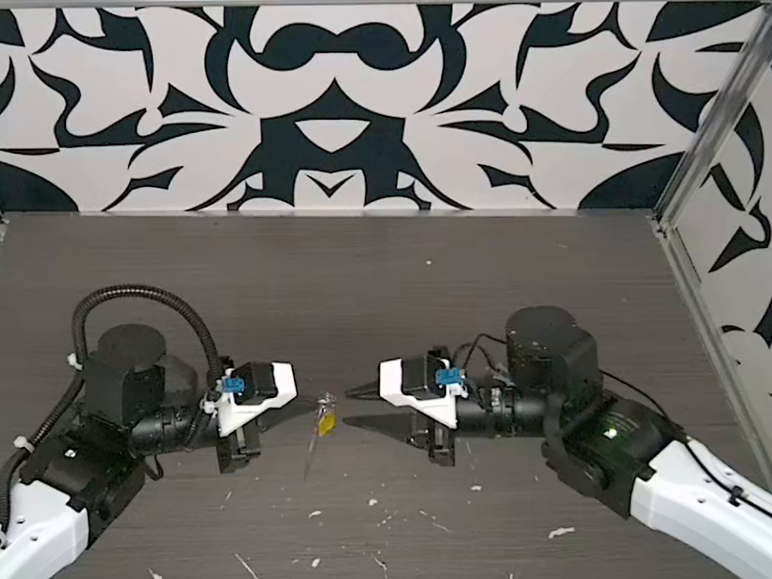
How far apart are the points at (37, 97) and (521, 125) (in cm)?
76.1
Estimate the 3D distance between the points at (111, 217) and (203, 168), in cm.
19.3
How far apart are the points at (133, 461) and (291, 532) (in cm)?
35.3
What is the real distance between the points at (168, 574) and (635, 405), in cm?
56.8
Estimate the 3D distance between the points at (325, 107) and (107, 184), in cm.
40.3
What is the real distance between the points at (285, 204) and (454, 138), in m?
0.312
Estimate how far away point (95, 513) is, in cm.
56.4
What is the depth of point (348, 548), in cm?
87.8
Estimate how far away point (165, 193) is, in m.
1.233
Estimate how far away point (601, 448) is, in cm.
55.7
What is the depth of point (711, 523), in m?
0.503
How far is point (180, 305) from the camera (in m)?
0.549
